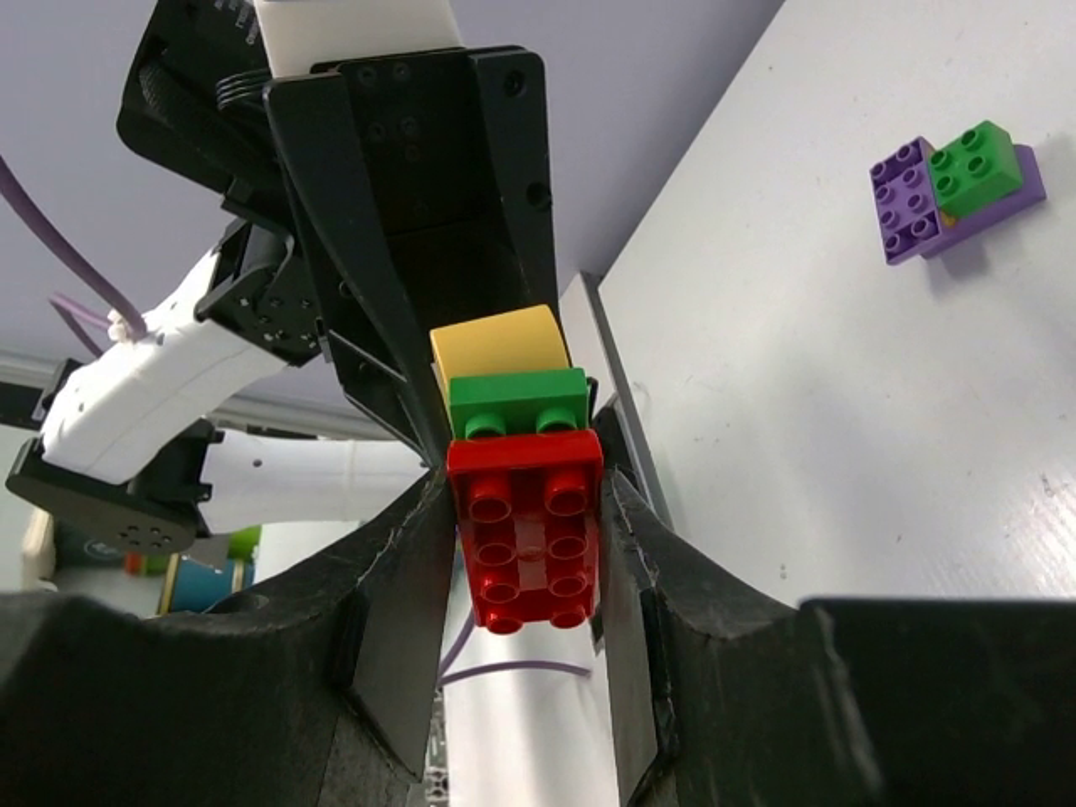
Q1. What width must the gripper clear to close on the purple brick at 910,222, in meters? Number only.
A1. 0.029

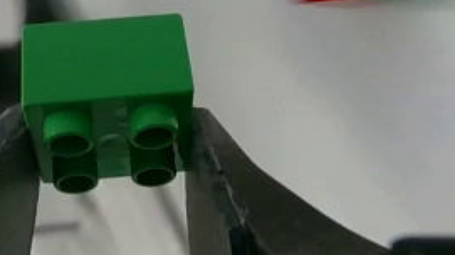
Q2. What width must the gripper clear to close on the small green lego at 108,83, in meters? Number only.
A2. 0.031

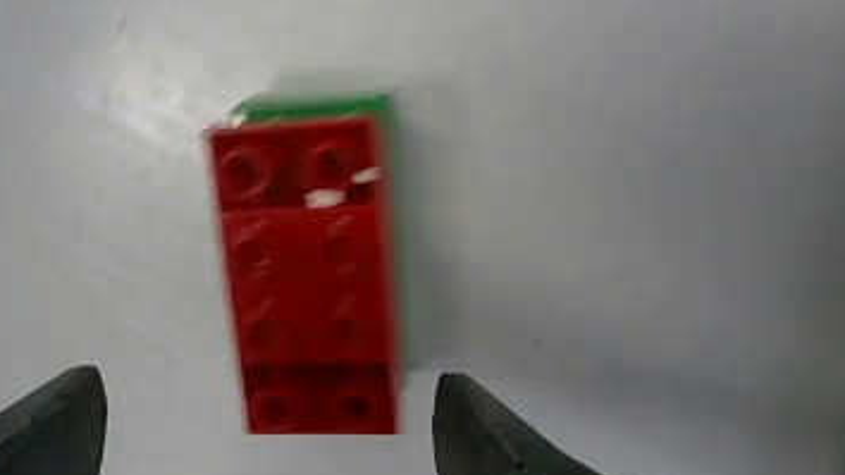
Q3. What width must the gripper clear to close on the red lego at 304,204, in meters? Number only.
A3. 0.032

